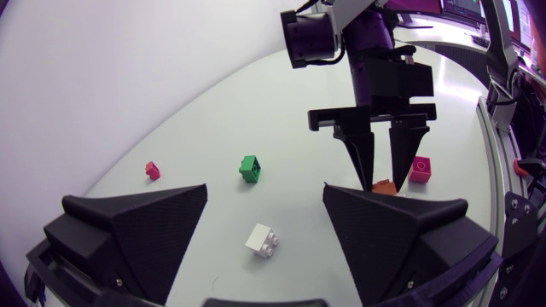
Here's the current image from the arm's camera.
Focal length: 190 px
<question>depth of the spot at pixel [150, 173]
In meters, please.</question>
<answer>About 0.372 m.</answer>
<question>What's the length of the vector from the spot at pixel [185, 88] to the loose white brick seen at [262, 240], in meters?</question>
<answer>About 0.640 m.</answer>
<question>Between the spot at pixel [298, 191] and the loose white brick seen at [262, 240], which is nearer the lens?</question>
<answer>The loose white brick seen at [262, 240].</answer>
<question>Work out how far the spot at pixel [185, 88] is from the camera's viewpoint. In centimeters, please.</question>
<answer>About 67.4 cm.</answer>
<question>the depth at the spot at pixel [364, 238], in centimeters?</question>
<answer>About 6.4 cm.</answer>
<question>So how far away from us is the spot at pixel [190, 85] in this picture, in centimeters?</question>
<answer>About 68.9 cm.</answer>
